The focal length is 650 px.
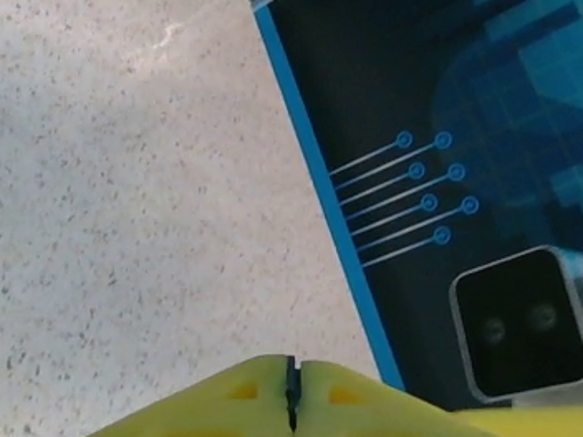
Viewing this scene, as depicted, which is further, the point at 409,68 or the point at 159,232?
the point at 409,68

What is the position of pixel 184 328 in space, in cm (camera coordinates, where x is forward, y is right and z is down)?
(43.2, -7.0, 7.2)

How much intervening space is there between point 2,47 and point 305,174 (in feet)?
1.17

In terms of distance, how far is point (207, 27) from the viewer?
622 millimetres

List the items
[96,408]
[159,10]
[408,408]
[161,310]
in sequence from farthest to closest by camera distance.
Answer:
[159,10] > [161,310] > [96,408] > [408,408]

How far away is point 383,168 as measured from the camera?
72.4cm

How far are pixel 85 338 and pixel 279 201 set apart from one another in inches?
11.11

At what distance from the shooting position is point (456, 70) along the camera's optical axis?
2.241 ft

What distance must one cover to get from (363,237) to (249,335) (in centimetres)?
27.6

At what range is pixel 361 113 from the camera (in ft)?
2.42

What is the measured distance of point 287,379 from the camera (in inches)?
3.31

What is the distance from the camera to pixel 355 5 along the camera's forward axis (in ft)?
2.44

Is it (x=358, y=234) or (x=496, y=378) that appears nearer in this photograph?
(x=496, y=378)

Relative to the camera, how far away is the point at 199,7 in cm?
62.4

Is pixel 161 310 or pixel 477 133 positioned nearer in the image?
pixel 161 310

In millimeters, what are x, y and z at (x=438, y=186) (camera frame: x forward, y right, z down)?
(692, 157, -35)

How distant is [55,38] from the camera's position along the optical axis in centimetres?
42.8

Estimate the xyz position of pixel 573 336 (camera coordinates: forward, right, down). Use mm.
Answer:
(188, 81, 34)

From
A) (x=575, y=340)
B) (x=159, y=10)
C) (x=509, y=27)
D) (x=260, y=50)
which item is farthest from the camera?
(x=260, y=50)

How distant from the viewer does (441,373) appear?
68.8cm

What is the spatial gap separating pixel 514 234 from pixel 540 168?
0.07 m

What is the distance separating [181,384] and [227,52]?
35.5 centimetres

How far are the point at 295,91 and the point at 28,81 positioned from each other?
41.1 cm
